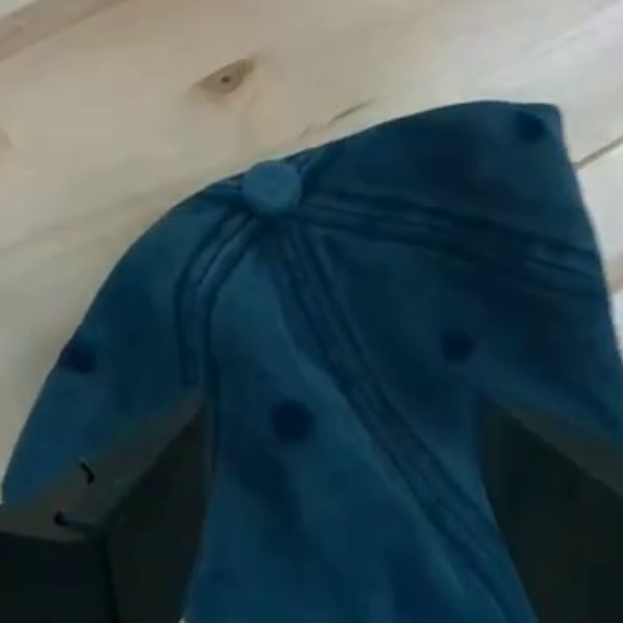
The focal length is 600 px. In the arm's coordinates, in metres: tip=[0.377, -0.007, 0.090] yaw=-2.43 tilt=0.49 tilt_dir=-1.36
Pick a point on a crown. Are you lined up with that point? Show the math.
Crown: pixel (325, 395)
Where the gripper would land: (278, 393)
Offset right in the picture ~ 0.013 m
Offset up in the picture ~ 0.000 m
Picture right, in the arm's axes = (cos(yaw), sin(yaw)) = (cos(-2.43), sin(-2.43)) = (-0.757, -0.653)
Picture up, in the arm's axes = (-sin(yaw), cos(yaw)) = (0.653, -0.757)
Move = offset right * picture right + offset up * picture up = 0.013 * (-0.757, -0.653) + 0.000 * (0.653, -0.757) = (-0.010, -0.008) m
New position = tip + move = (0.377, -0.007) + (-0.010, -0.008) = (0.367, -0.015) m
Distance to move = sqrt((-0.010)**2 + (-0.008)**2) = 0.013 m
Lined up (within 0.02 m)? 0.013 < 0.02, so yes
